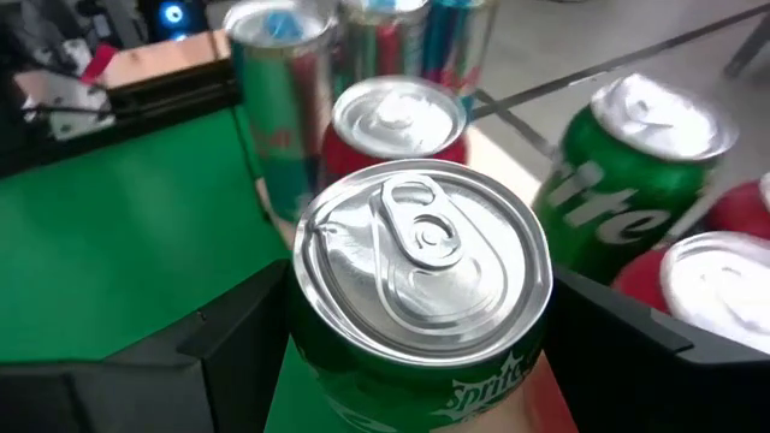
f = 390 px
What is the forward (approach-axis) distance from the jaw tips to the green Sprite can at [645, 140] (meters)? ~0.068m.
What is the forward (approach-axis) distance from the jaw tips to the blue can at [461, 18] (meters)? ~0.158m.
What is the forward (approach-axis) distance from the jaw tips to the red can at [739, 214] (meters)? ~0.046m.
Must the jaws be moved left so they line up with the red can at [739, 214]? No.
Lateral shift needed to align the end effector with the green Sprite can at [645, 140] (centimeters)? Right 10.0cm.
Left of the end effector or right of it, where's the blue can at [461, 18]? Right.
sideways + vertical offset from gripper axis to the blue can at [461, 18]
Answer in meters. Right 0.035m and up 0.082m.
